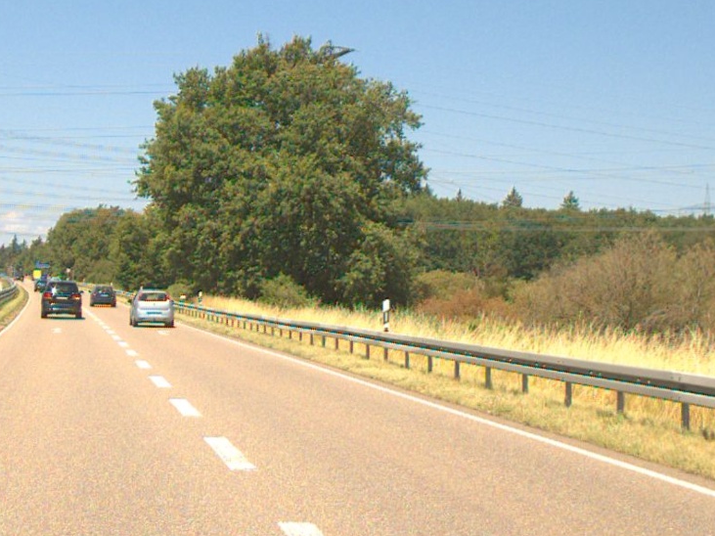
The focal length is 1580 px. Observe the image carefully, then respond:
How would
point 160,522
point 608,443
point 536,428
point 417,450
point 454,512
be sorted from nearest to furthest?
point 160,522 → point 454,512 → point 417,450 → point 608,443 → point 536,428

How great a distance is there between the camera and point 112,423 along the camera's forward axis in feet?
58.9

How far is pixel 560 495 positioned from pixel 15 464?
4.68 metres

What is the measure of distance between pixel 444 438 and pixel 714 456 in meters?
3.05

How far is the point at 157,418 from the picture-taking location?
62.1ft

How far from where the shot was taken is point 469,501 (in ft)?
38.8

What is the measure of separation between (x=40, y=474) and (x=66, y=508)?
1.92 metres

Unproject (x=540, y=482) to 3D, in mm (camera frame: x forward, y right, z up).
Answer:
(13163, 1474, -1669)

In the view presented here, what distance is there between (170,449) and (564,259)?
46710mm

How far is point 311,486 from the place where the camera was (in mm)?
12537

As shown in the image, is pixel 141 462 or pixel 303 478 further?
pixel 141 462

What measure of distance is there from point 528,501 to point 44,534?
12.8 feet

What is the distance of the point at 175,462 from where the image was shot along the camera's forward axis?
1402cm

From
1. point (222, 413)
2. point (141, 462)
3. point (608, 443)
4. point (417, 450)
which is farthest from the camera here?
point (222, 413)

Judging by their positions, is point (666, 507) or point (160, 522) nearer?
point (160, 522)

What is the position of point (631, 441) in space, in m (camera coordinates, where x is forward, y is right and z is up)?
(16.33, 2.73, -1.67)

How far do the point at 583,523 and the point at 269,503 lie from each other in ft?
7.20

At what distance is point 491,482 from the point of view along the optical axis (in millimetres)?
13050

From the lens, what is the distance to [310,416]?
64.8 ft

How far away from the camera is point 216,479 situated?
1278cm

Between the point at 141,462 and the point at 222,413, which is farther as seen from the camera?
the point at 222,413

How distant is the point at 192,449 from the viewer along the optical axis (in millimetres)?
15171

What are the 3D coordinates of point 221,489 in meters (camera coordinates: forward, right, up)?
(12.04, -1.04, -1.62)
